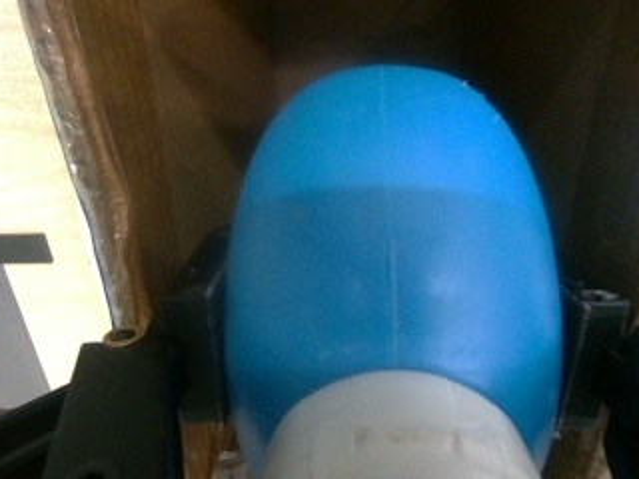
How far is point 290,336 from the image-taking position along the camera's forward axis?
6.8cm

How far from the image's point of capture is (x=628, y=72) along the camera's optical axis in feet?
0.262

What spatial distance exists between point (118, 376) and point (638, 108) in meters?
0.098

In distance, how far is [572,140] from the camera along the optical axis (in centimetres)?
10.0

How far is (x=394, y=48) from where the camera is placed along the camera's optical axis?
8.79 inches

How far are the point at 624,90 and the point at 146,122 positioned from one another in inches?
3.67

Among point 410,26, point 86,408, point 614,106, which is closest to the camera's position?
point 86,408

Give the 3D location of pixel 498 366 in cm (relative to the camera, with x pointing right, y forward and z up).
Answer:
(2.7, 6.5, -1.9)

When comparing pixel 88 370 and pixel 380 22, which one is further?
pixel 380 22

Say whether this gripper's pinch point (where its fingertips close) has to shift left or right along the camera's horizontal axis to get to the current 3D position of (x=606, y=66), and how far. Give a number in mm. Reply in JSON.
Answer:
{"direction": "right", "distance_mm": 47}

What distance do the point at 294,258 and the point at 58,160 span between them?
25.5 cm

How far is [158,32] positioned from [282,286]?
0.206 feet

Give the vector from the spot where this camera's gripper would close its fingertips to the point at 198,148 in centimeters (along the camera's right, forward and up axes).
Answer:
(-4.4, 0.4, 2.6)

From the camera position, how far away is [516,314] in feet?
0.222

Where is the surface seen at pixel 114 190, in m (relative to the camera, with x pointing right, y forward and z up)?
(-0.036, 0.077, 0.009)

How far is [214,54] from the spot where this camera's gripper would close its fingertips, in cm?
7.5

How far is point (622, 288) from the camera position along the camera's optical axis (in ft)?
0.233

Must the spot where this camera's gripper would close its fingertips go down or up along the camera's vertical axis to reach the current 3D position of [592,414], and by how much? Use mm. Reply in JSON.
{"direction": "down", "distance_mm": 30}

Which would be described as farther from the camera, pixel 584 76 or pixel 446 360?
pixel 584 76

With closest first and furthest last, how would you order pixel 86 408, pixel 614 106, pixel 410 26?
pixel 86 408, pixel 614 106, pixel 410 26

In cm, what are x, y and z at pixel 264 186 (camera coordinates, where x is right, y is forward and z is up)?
(-1.0, 7.8, 0.9)

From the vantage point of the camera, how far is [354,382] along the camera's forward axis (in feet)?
0.200

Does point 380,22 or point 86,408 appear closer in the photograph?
point 86,408

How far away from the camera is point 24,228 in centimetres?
29.0

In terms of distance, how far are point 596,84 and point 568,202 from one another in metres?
0.026

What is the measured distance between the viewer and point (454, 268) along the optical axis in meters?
0.067

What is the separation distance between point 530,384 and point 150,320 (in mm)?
63
